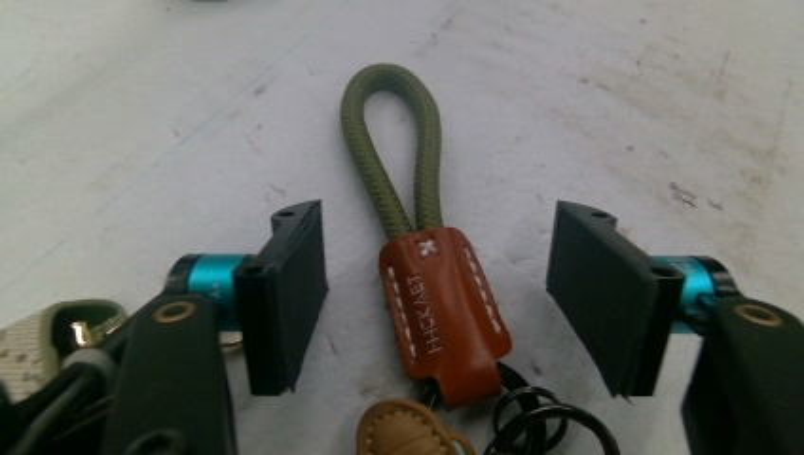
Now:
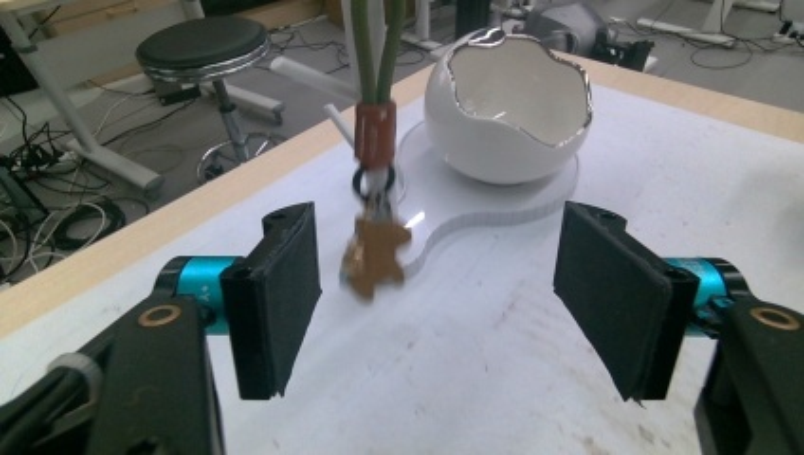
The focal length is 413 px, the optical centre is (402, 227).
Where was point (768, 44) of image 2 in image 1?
out of view
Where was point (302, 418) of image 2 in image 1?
[20, 228]
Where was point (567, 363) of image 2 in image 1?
[547, 100]
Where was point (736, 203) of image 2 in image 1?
out of view
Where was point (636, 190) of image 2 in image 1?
out of view
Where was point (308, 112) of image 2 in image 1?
out of view
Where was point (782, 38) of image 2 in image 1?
out of view
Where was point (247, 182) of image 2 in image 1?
out of view
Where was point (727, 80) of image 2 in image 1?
out of view
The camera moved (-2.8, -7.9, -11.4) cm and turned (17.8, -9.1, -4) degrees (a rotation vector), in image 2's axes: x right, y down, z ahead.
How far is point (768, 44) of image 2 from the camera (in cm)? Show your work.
Match in image 1: out of view, so can't triangulate
Estimated depth: about 205.7 cm
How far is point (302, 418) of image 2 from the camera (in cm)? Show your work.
Match in image 1: (20, 228)
Lens distortion: small
With the camera's turn undone = (20, 228) rotated by (-17.8, 9.1, 4) degrees = (112, 330)
Shift in x = 112 - 302 = -190 px
Pixels from centre = 112 - 402 = -290 px
Depth = (focal length * move right - pixels from centre * move ahead) / shift = (413 * (-2.8) - (-290) * (-11.4)) / (-190) = (-1156.4 - 3306) / (-190) = -4462.4 / (-190) = 23.5 cm
